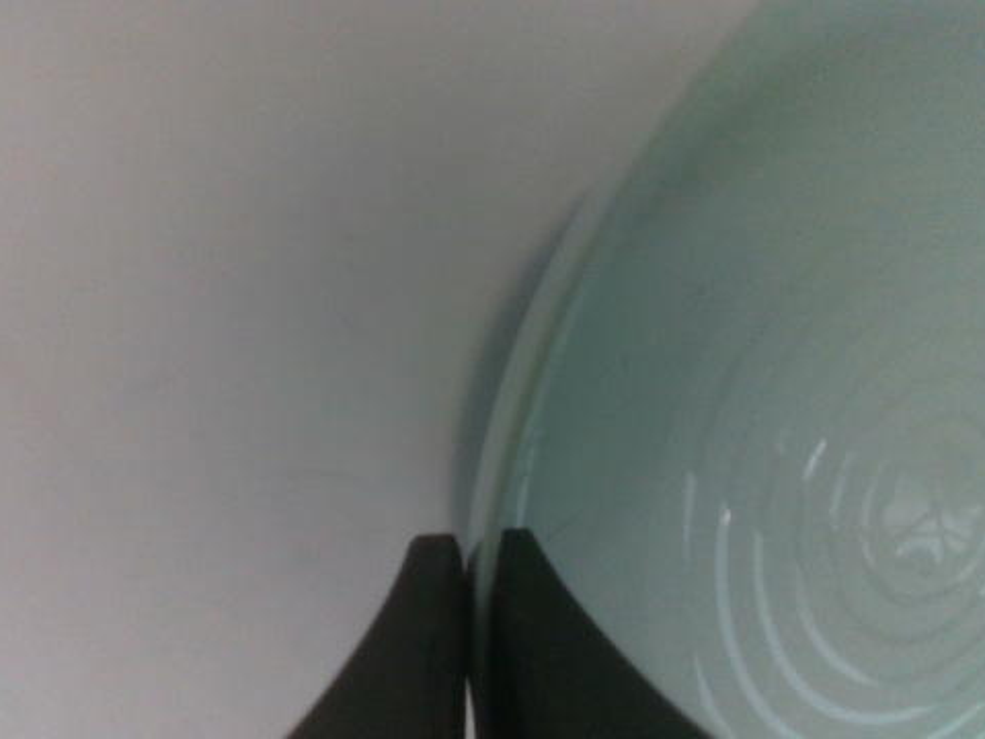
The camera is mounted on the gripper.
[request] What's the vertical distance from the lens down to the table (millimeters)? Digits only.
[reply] 219
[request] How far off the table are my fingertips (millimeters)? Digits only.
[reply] 109
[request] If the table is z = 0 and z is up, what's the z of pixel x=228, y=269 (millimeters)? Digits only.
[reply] 0
